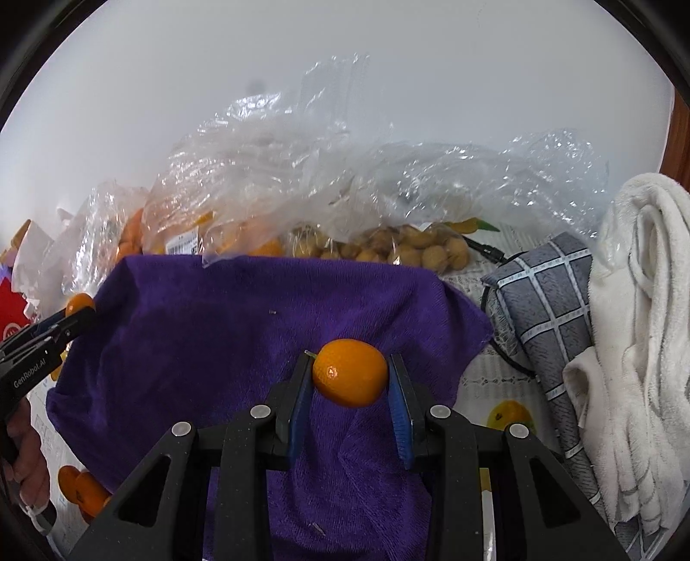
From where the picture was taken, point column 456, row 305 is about 6.8 in away.
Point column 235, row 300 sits 8.2 in from the camera.
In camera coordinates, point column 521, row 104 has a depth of 5.6 in.
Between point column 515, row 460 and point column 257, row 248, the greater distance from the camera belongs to point column 257, row 248.
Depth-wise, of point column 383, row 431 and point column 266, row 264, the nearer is point column 383, row 431.
